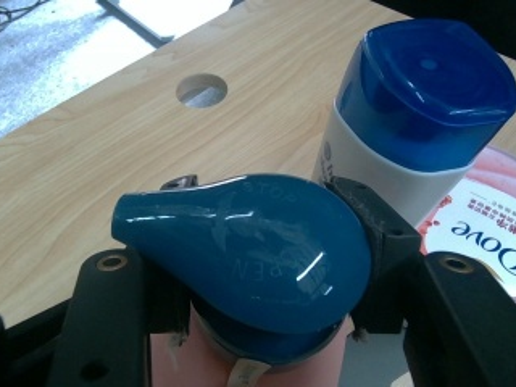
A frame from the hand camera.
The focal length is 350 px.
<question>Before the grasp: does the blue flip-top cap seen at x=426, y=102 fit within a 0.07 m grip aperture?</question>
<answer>yes</answer>
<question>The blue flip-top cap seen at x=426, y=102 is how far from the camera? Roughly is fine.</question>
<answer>0.08 m</answer>
